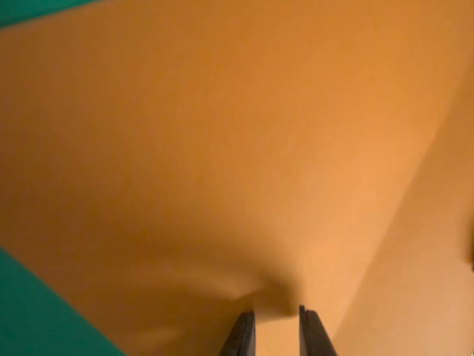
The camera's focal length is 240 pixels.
The straight-line distance between the gripper tips and the orange sheet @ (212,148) is 6.9 cm.
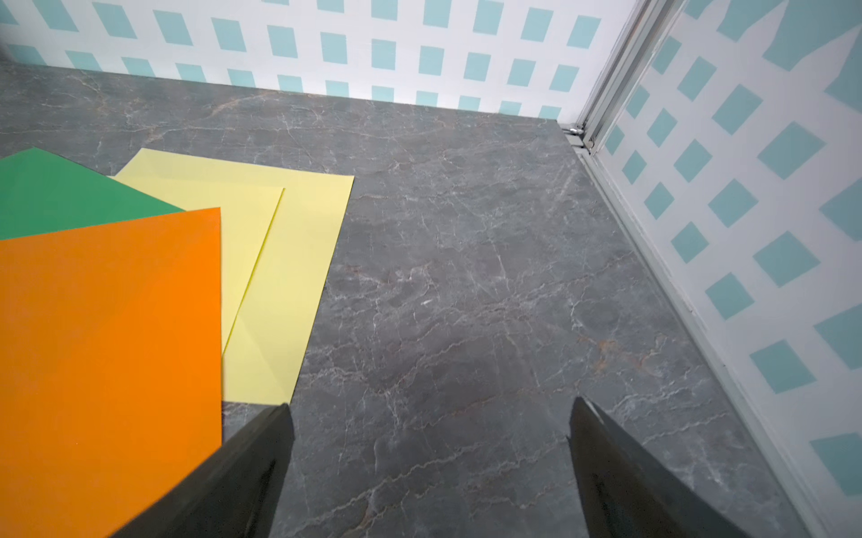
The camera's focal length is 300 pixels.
The straight-line distance between the gripper tips and the orange sheet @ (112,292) is 22.2 cm.
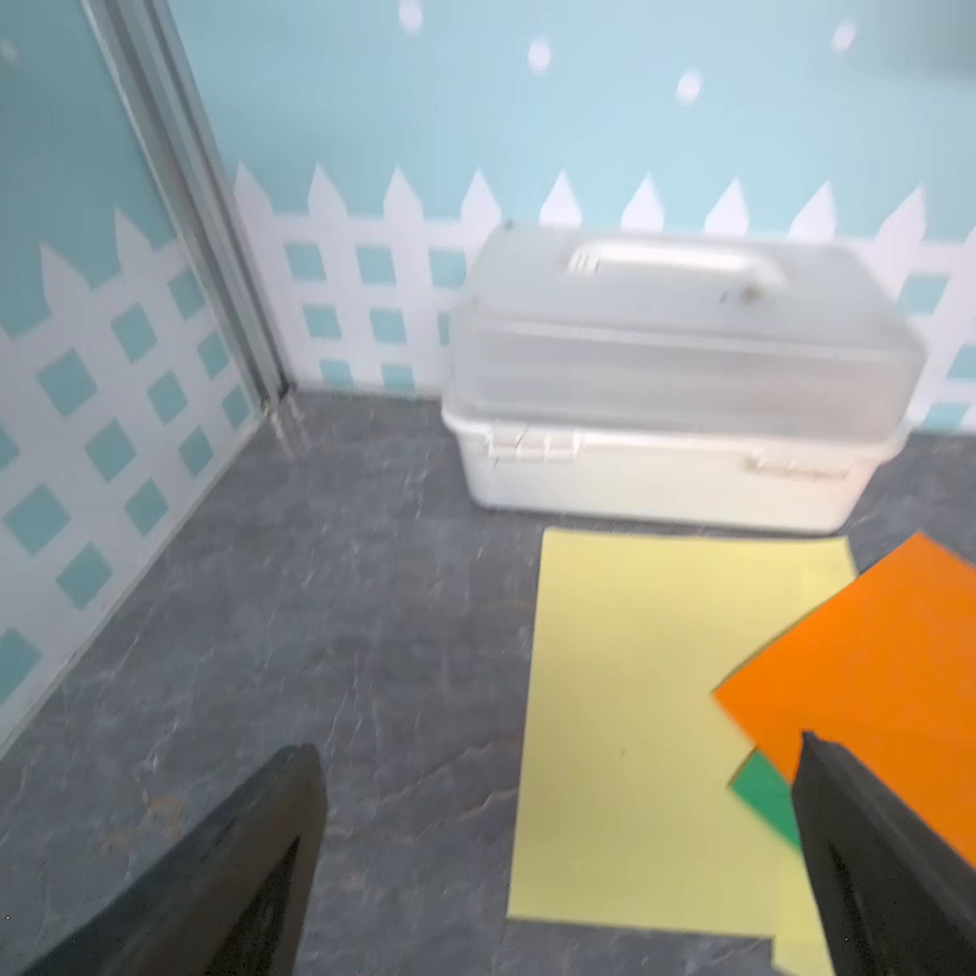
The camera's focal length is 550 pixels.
The straight-line distance between the gripper tips and the pale yellow sheet @ (642,845) is 16.9 cm.
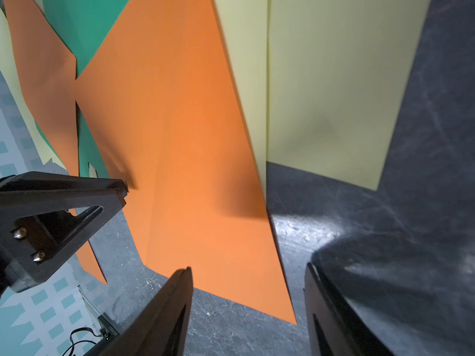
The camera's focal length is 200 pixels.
The straight-line distance between the gripper tips and the top orange sheet @ (46,63) is 31.1 cm.
